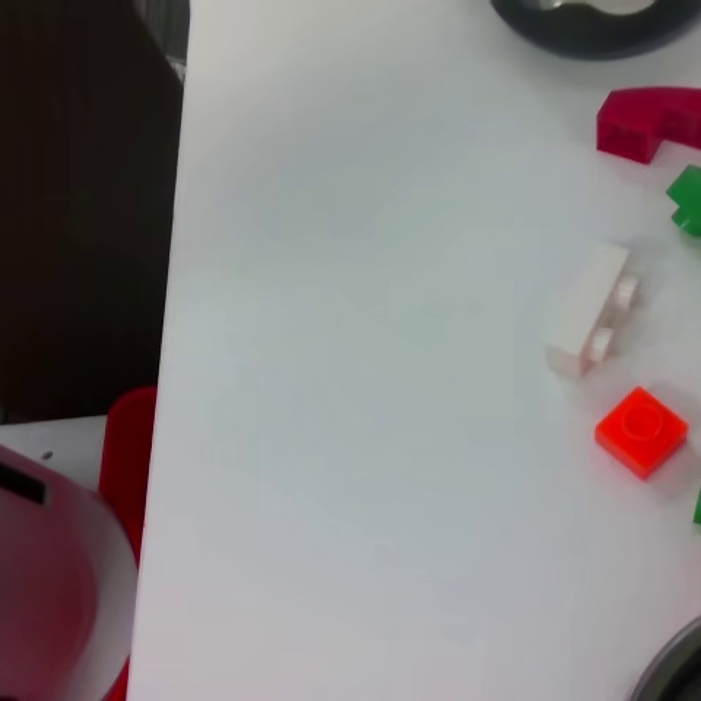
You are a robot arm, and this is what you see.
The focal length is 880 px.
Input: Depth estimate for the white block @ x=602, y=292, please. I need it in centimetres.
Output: 22.3 cm
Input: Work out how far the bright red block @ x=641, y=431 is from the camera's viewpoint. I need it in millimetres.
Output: 213 mm
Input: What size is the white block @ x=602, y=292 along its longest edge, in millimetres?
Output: 35 mm
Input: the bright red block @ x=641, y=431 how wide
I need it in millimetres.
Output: 16 mm
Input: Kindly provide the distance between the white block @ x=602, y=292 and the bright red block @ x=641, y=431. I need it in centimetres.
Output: 3.6 cm
